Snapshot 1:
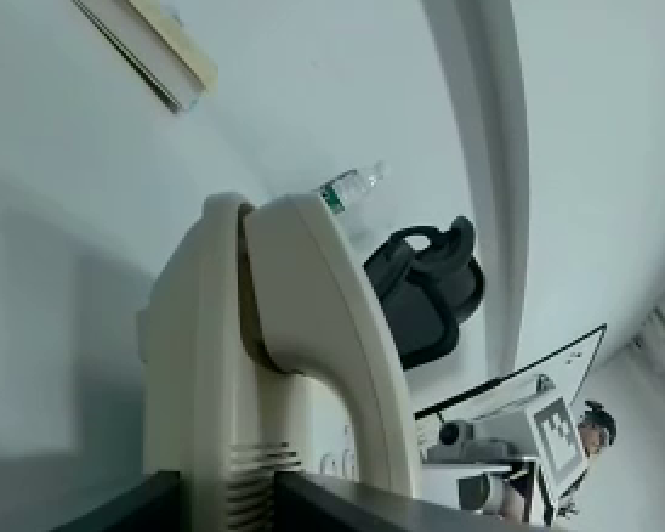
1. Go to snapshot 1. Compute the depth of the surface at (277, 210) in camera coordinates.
12.3 centimetres
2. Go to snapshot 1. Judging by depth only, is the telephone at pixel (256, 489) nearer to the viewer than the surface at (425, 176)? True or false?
true
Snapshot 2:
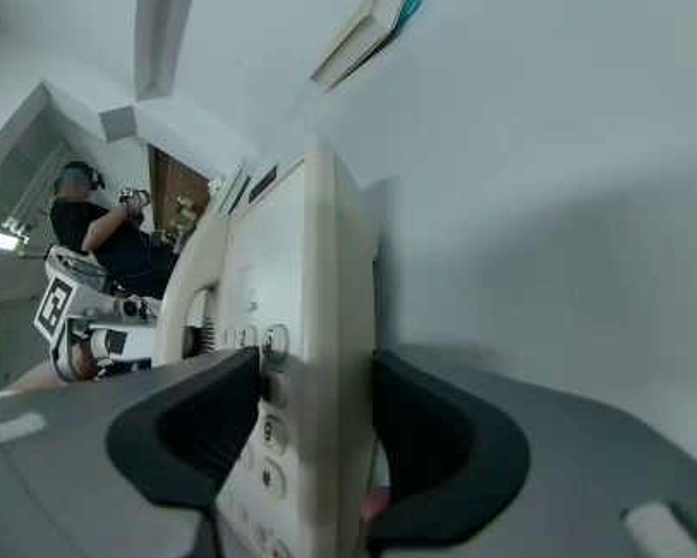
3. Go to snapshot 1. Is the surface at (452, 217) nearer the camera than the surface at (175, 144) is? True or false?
false
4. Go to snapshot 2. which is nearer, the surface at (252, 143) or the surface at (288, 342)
the surface at (288, 342)
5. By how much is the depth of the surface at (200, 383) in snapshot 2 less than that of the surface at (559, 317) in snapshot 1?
228.0 centimetres
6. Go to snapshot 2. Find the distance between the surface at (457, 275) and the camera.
12.2 centimetres
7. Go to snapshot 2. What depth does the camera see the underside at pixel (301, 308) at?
9.2 centimetres
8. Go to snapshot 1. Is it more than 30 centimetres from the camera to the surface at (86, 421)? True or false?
false
